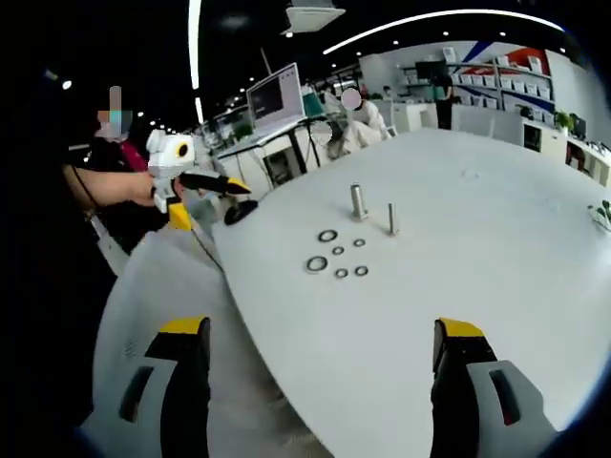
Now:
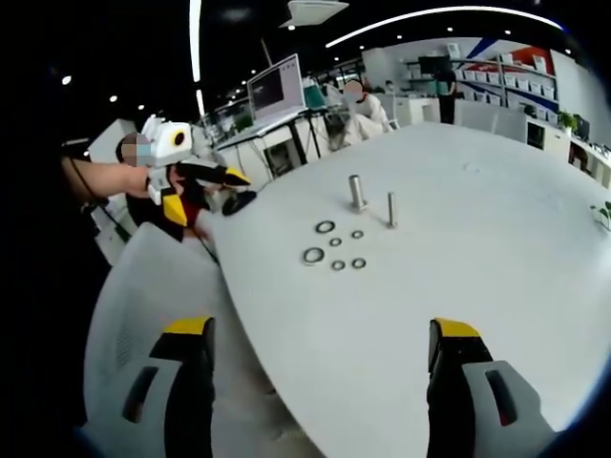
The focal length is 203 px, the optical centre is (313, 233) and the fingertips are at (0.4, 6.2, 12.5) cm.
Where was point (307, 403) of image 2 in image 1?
[314, 406]
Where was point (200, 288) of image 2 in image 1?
[205, 296]
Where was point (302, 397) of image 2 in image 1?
[308, 401]
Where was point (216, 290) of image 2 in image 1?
[221, 297]
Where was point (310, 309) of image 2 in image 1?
[315, 316]
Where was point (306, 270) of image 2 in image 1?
[310, 279]
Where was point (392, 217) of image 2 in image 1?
[393, 225]
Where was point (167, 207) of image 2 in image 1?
[173, 215]
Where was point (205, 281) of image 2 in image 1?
[210, 288]
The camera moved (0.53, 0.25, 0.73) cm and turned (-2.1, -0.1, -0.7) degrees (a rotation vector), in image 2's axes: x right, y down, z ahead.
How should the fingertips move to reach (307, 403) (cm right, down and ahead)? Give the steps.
Same point in image 1: (314, 406)
Lens distortion: too large to triangulate
Estimated depth ≈ 14.0 cm
Right of the camera ≈ -0.5 cm
Down from the camera ≈ 15.9 cm
Offset = (right, down, depth) - fingertips = (-0.5, 15.9, 14.0) - (0.4, 6.2, 12.5) = (-0.9, 9.7, 1.5) cm
Between the fingers? no
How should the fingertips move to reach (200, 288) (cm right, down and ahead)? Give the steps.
Same point in image 1: (205, 296)
Lens distortion: too large to triangulate
Estimated depth ≈ 28.5 cm
Right of the camera ≈ -18.4 cm
Down from the camera ≈ 9.1 cm
Offset = (right, down, depth) - fingertips = (-18.4, 9.1, 28.5) - (0.4, 6.2, 12.5) = (-18.8, 2.9, 16.0) cm
Between the fingers? no
